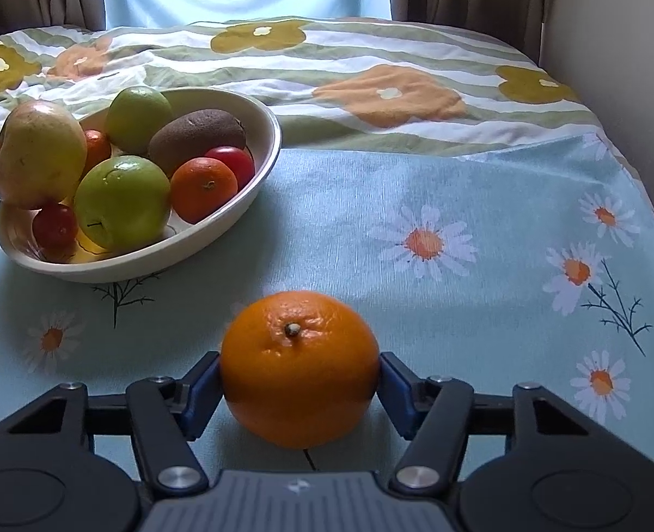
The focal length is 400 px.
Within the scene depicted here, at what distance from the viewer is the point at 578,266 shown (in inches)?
8.41

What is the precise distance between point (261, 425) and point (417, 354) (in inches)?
3.48

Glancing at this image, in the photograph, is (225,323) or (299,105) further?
(299,105)

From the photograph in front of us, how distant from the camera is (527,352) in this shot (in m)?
0.179

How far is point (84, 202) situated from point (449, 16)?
4.538 ft

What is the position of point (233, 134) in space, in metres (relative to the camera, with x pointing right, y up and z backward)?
(-0.059, 0.084, -0.246)

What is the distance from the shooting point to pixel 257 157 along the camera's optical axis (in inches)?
9.81

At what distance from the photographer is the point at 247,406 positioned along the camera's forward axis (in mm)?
116

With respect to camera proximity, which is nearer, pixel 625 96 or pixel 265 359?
pixel 265 359

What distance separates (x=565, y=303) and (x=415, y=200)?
0.112m

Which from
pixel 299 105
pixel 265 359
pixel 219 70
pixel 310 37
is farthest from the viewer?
pixel 310 37

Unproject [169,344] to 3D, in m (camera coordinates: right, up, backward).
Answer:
(-0.075, -0.038, -0.182)

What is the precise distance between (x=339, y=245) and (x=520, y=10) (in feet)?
4.438

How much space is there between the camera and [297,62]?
831 millimetres

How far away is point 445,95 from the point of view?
71.3cm

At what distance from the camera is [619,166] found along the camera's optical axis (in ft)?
0.866

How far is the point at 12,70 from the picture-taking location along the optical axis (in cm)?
85.8

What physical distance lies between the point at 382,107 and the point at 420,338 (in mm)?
581

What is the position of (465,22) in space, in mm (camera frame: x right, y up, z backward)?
(492, 830, -1159)

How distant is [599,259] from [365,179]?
0.542 feet

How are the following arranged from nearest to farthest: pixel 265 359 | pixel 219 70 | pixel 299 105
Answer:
pixel 265 359 < pixel 299 105 < pixel 219 70

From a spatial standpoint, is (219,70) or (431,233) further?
(219,70)

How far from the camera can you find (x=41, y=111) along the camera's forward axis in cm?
18.4
